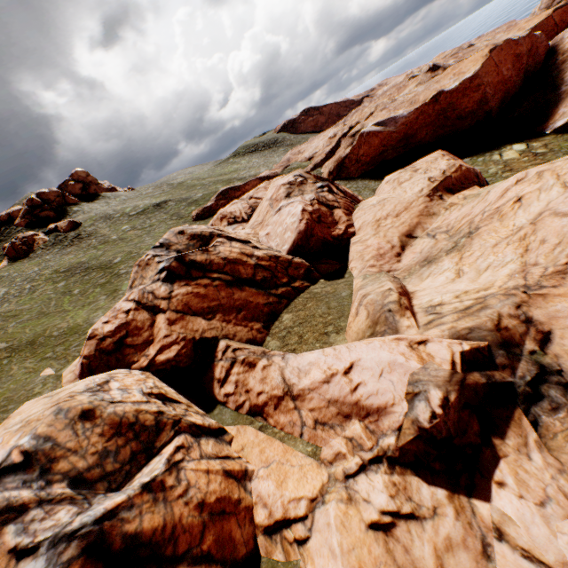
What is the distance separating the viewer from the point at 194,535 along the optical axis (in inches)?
358

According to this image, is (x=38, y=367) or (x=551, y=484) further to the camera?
(x=38, y=367)

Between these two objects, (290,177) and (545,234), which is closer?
(545,234)

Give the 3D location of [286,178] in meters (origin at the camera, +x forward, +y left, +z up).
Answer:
(32.78, -0.26, 12.14)

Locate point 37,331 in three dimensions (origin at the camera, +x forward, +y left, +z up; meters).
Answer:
(26.73, 23.18, -4.47)

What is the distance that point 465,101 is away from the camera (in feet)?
127

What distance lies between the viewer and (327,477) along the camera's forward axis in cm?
1123

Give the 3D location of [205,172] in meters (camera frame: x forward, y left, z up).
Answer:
(73.06, 20.21, 28.65)

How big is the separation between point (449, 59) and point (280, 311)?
259 feet

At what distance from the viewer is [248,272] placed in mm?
21422

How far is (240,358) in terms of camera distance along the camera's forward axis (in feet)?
53.6

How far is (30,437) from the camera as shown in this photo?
9617 millimetres

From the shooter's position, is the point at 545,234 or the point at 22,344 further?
the point at 22,344

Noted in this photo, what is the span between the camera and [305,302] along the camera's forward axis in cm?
2094

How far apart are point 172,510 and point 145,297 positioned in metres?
13.0

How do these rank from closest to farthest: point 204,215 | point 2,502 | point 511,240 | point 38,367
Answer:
1. point 2,502
2. point 511,240
3. point 38,367
4. point 204,215

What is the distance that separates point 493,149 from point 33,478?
157 ft

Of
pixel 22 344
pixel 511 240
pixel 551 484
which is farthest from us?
pixel 22 344

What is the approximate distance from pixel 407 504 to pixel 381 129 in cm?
4247

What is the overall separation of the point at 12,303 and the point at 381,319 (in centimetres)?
4260

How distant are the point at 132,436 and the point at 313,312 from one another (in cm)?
1236

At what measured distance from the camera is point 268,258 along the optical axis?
74.9ft

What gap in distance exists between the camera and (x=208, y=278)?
66.1 ft
